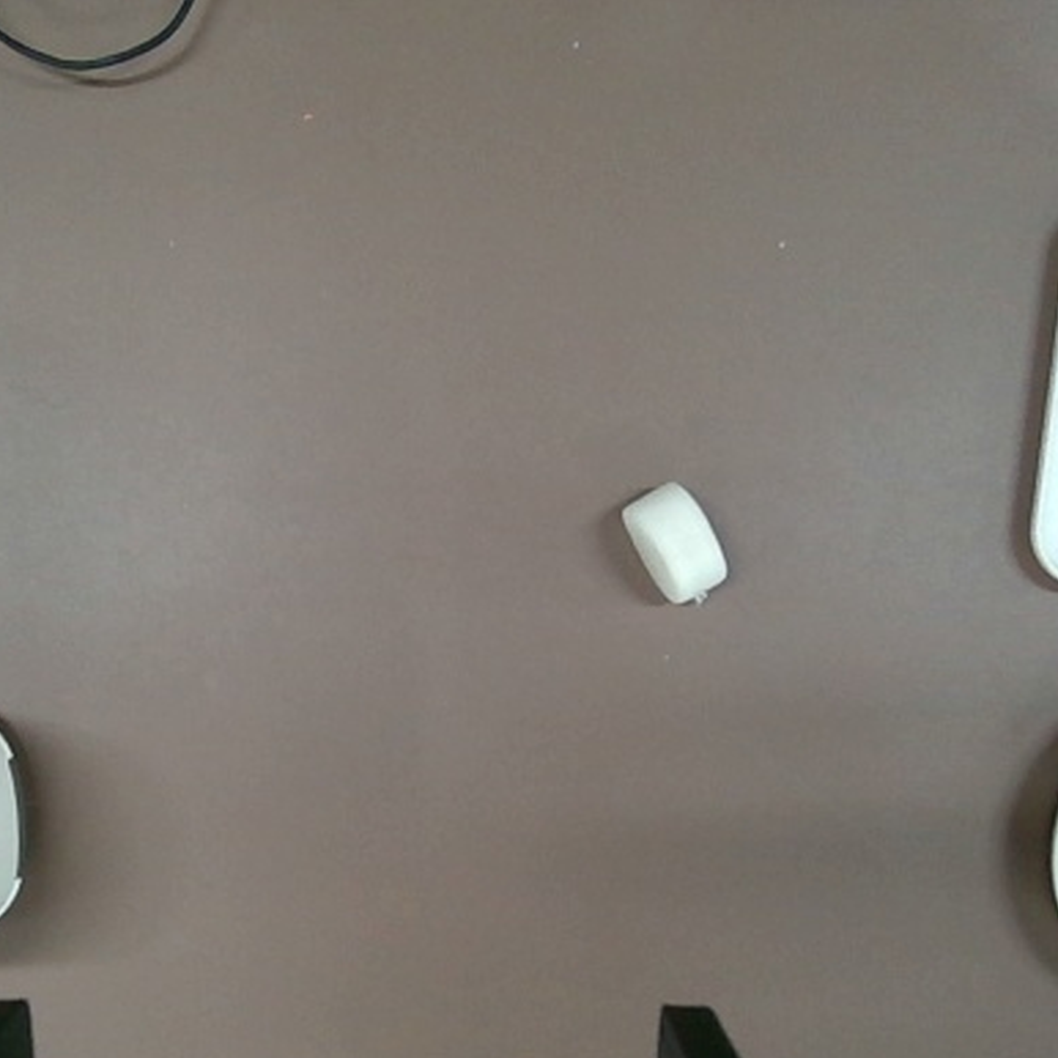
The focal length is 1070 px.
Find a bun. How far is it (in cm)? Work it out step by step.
Pixel: (675, 538)
Edges: (647, 490), (705, 599)
Size in the image = √((705 − 647)² + (599 − 490)²) = 123 px
Actual size ≈ 6.7 cm
Depth = focal length × actual size ÷ size in the image = 1070 × 6.7 ÷ 123 = 58.3 cm
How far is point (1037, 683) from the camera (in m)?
0.609
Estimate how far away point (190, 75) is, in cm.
59.5
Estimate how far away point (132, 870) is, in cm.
62.2
